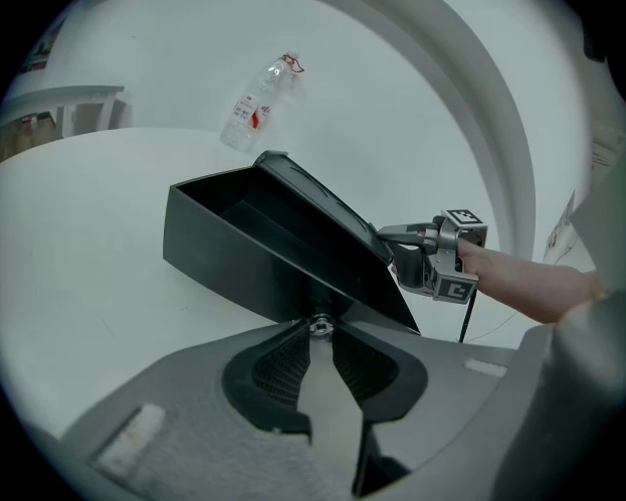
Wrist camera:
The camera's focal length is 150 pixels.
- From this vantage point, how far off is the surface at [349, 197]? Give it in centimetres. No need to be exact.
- Its depth is about 49 centimetres.
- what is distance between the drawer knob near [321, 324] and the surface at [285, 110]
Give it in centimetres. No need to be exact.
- Estimated: 53 centimetres.
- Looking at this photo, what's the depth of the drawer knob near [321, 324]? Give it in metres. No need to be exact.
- Somewhere near 0.10 metres.
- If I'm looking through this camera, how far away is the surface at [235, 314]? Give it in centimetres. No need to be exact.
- Around 11 centimetres.
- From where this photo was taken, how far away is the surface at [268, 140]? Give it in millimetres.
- That's 393 millimetres.
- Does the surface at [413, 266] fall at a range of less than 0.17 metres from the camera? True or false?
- False
